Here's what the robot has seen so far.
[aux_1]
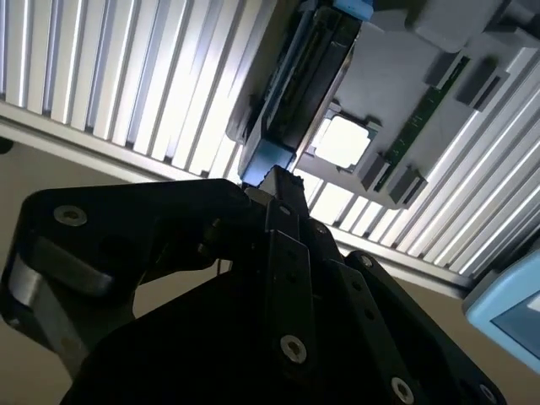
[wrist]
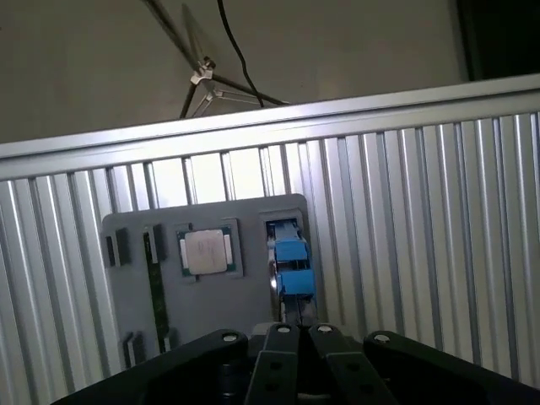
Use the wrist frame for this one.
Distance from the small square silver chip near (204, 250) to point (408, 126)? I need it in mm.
Close to 238 millimetres.
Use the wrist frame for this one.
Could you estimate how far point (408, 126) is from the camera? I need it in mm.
It's about 338 millimetres away.
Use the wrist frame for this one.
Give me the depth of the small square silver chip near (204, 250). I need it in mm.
The small square silver chip near (204, 250) sits about 320 millimetres away.
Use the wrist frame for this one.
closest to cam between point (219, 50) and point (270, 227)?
Looks like point (270, 227).
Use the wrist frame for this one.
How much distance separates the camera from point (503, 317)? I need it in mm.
That's 346 millimetres.
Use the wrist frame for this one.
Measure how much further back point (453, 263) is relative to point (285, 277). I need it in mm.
By about 164 millimetres.
